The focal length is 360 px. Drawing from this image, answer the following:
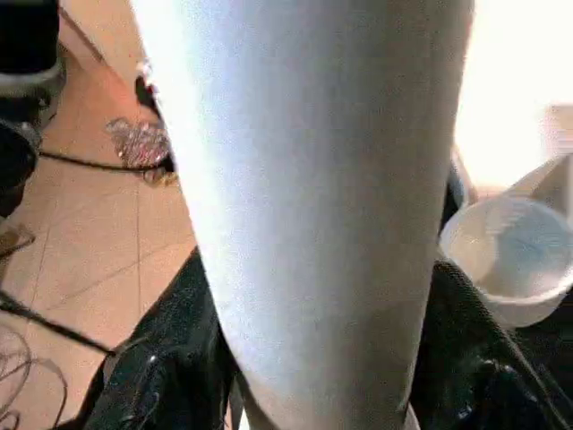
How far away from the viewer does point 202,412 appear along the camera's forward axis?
6.6cm

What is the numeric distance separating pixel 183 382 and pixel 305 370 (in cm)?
2.2

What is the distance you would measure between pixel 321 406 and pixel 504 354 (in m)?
0.04

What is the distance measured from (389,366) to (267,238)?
3.9 cm

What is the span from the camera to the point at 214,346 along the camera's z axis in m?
0.07

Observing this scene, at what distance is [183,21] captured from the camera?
4.0 cm

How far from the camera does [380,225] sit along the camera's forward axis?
2.06 inches

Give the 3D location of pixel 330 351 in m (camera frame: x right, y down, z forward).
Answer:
(0.008, 0.024, 0.063)

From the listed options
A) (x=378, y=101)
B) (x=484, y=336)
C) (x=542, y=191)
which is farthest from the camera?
(x=542, y=191)

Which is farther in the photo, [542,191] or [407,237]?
[542,191]

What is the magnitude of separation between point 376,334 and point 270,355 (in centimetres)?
1.9

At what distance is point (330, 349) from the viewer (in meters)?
0.06

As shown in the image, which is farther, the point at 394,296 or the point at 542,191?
the point at 542,191

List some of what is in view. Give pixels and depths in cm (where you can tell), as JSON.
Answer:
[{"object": "measuring cup", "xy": [514, 256]}, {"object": "leg", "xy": [304, 224], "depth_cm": 5.0}]

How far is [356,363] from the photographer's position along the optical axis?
6.6cm

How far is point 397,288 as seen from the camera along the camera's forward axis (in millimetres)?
60

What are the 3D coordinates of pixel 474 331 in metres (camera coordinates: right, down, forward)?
(0.035, 0.021, 0.065)

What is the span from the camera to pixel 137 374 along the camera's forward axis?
57 millimetres
